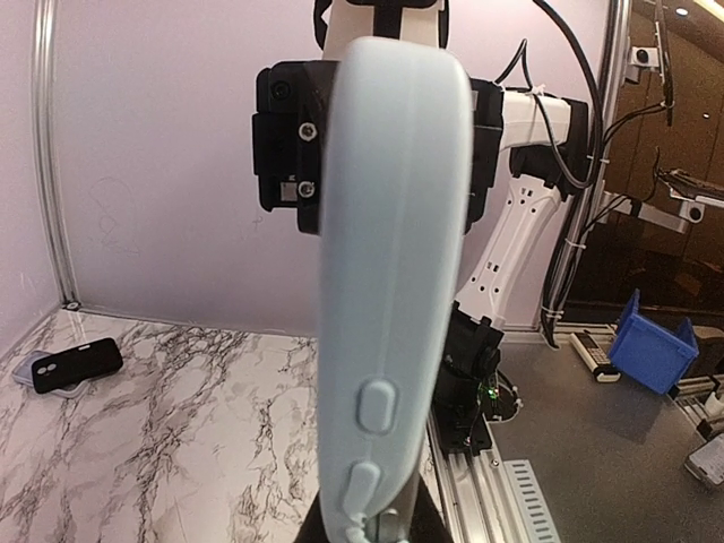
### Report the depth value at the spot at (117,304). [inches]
Approx. 27.0 in

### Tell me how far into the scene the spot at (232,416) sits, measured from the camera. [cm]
Approx. 45.5 cm

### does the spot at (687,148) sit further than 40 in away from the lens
Yes

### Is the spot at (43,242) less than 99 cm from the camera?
Yes

